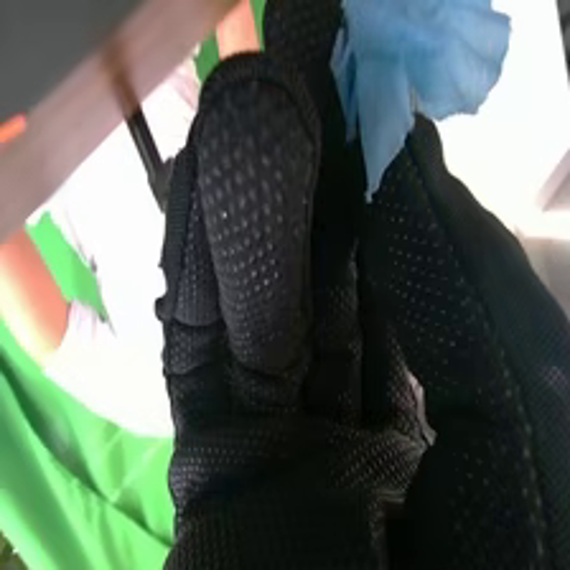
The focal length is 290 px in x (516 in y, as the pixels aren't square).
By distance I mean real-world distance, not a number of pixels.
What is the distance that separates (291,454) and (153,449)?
1.359 metres

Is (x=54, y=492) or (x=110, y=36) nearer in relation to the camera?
(x=110, y=36)

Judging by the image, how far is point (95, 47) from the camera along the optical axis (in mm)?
178

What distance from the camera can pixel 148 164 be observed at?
1.112 feet

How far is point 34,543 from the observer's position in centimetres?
111.5

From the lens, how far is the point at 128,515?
122.8 cm

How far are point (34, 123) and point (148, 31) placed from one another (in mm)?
83

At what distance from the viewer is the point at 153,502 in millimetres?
1246

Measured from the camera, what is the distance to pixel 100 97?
230 mm

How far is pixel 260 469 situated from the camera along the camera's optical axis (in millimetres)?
75

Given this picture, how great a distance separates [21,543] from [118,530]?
31.9 centimetres

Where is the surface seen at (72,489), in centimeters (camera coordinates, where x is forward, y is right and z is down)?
(116.3, -88.0, 47.5)

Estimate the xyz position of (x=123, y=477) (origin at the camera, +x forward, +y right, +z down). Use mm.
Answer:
(1218, -702, 466)

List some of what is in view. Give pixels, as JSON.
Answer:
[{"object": "blue flower", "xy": [428, 64]}]

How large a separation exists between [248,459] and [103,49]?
19.1cm

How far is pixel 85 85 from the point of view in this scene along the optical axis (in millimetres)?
201
